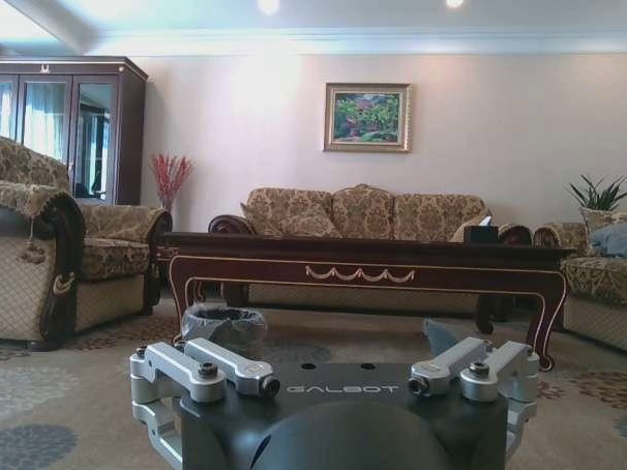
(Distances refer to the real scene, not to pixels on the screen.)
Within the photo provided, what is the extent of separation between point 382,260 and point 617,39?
3.628 m

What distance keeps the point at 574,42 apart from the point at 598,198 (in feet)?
4.822

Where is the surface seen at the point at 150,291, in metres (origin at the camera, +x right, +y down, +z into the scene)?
(-0.992, 0.343, 2.452)

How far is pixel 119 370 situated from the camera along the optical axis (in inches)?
57.24

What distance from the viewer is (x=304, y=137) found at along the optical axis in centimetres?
385.7

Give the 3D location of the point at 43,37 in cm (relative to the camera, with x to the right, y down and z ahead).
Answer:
(-253.8, -185.9, 375.5)

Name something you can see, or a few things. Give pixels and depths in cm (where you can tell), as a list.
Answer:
- bin (222, 326)
- table (360, 264): 171.1 cm

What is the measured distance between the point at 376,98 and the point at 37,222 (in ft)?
10.040

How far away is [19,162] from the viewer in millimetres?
2177

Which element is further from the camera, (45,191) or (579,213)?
(579,213)

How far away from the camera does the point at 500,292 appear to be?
166.3 cm

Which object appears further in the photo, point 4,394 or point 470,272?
point 470,272

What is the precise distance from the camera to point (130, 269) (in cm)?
213.0

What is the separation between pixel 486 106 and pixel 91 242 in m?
3.435

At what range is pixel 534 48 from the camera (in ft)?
12.136

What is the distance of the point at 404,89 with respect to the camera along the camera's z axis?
3777 millimetres

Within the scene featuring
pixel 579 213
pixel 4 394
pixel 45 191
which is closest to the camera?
pixel 4 394

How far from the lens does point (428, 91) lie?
3771 millimetres
